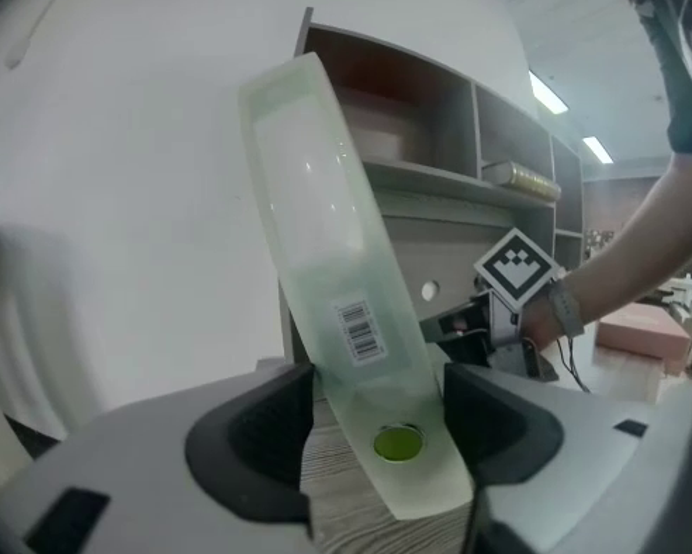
- the spot at pixel 366,148 distance from viewpoint: 37.1 cm
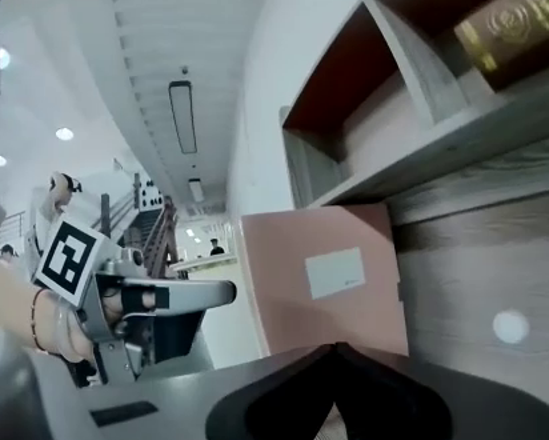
- the spot at pixel 161,275 distance from viewpoint: 311.9 cm
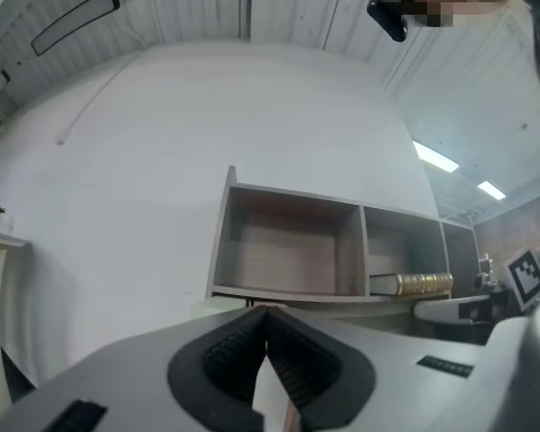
- the spot at pixel 125,276 distance from viewpoint: 37.6 cm
